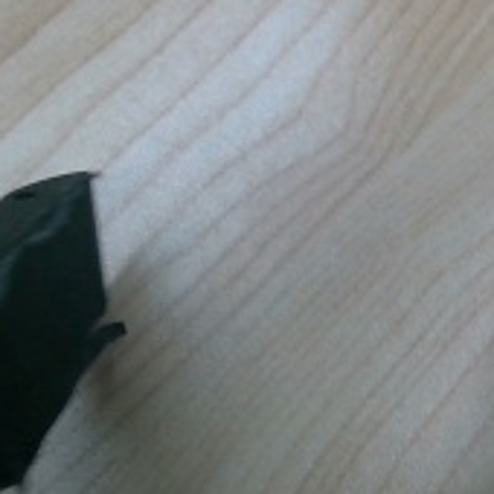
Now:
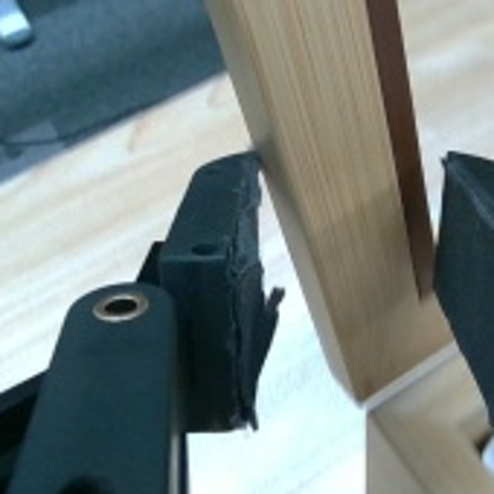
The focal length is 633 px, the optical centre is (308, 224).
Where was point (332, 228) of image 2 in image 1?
moved
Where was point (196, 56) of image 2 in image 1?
out of view
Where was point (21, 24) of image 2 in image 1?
out of view
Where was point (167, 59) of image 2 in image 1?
out of view
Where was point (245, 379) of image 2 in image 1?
on the gripper
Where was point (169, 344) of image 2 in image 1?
on the gripper
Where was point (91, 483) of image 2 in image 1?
on the gripper
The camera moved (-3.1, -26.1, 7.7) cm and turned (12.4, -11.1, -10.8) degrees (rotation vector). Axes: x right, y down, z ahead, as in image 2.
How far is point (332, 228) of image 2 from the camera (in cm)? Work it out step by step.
Same point in image 1: it moved, so can't triangulate
Depth by eye ≈ 9.3 cm
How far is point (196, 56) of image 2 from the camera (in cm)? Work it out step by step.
Same point in image 1: out of view, so can't triangulate
Depth by eye ≈ 135.6 cm
